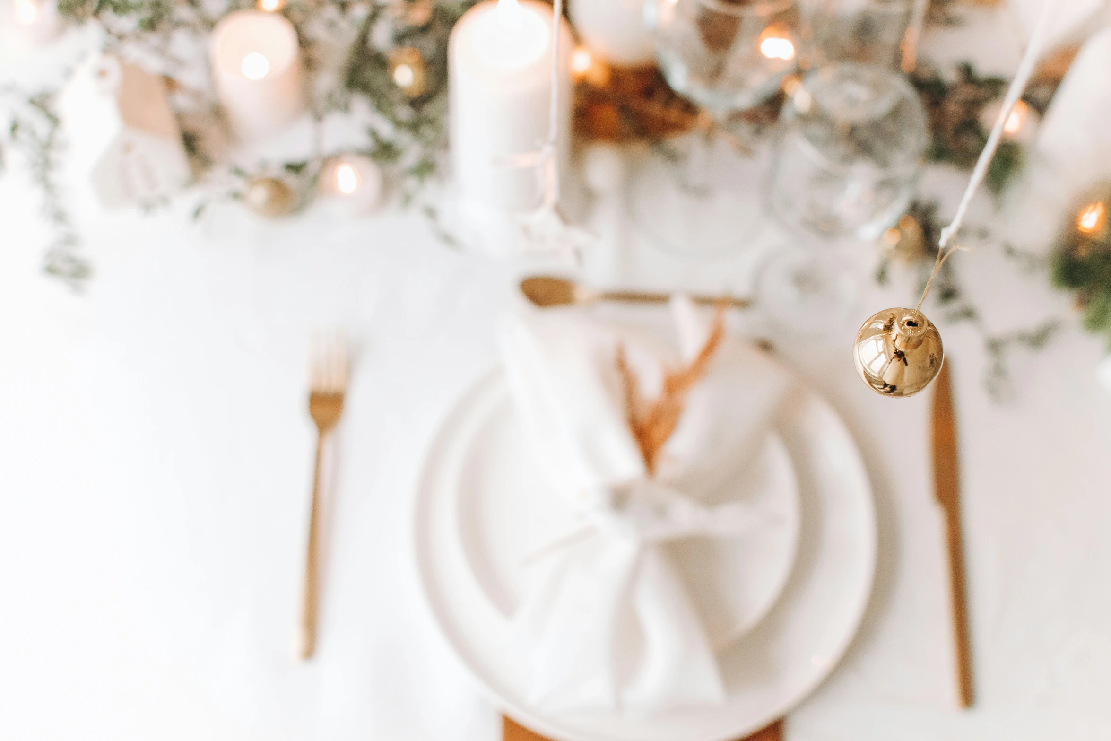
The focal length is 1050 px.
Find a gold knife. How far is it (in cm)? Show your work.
Location: (953, 525)
Edges: (947, 358), (967, 704)
Apparent size = √((967 - 947)² + (704 - 358)²) = 347 px
Real size ≈ 20.8 cm
Depth = focal length × real size / apparent size = 1050 × 20.8 / 347 = 62.9 cm
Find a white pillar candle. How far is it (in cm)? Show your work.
Location: (258, 71)
Edges: (248, 10), (267, 134)
Apparent size = √((267 - 248)² + (134 - 10)²) = 125 px
Real size ≈ 7.9 cm
Depth = focal length × real size / apparent size = 1050 × 7.9 / 125 = 66.4 cm
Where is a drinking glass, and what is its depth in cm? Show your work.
Location: (838, 182)
Edges: (789, 325), (878, 67)
Apparent size = √((878 - 789)² + (325 - 67)²) = 273 px
Real size ≈ 17.6 cm
Depth = focal length × real size / apparent size = 1050 × 17.6 / 273 = 67.7 cm
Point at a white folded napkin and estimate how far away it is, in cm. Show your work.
Location: (624, 511)
Edges: (614, 708), (674, 301)
Apparent size = √((674 - 614)² + (708 - 301)²) = 411 px
Real size ≈ 22.0 cm
Depth = focal length × real size / apparent size = 1050 × 22.0 / 411 = 56.2 cm
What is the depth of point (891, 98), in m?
0.672
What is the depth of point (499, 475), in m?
0.613
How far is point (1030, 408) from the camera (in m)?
0.648
